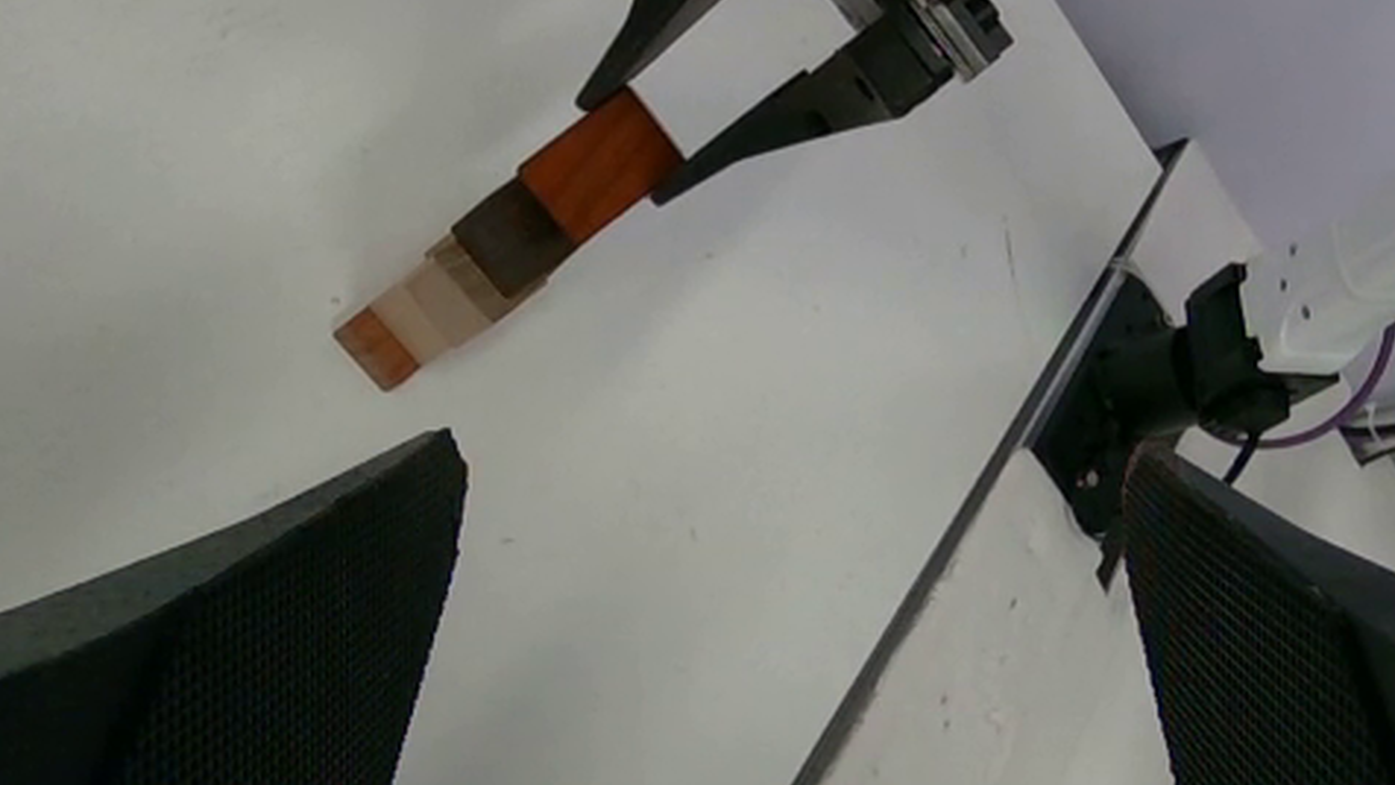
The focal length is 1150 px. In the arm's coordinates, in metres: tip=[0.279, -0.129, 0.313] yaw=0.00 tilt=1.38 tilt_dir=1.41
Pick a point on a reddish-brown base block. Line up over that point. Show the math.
Reddish-brown base block: at (367, 344)
Spot straight below the gripper: (195, 681)
Error right in the image ≈ 0.029 m
Error up in the image ≈ 0.123 m
Image right, in the arm's axes = (cos(yaw), sin(yaw)) = (cos(0.00), sin(0.00)) = (1.000, 0.000)
Image up, in the arm's axes = (-sin(yaw), cos(yaw)) = (0.000, 1.000)
Move = error right × image right + error up × image up = 0.029 × (1.000, 0.000) + 0.123 × (0.000, 1.000) = (0.029, 0.123) m
Target = tip + move = (0.279, -0.129) + (0.029, 0.123) = (0.308, -0.006) m
Length of the move = √(0.029² + 0.123²) = 0.126 m
Lined up before the move (within 0.02 m)? 0.126 ≥ 0.02, so no
